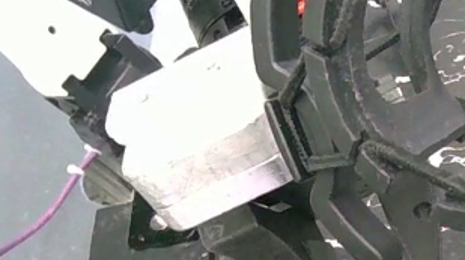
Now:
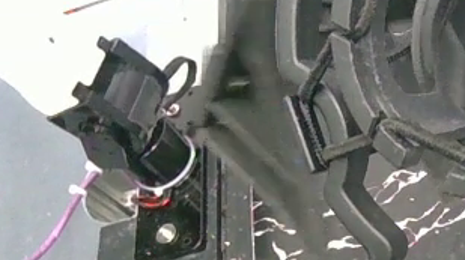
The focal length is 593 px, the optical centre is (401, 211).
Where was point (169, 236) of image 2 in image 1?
[163, 224]
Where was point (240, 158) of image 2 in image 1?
hidden
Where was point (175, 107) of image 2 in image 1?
hidden
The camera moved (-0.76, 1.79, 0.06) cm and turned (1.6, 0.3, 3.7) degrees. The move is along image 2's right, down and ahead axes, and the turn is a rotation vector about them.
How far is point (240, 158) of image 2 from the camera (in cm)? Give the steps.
Match in image 1: hidden, so can't triangulate
Depth by eye: about 25.8 cm
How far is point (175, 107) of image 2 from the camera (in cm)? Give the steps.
Match in image 1: hidden, so can't triangulate
Depth by eye: about 60.9 cm
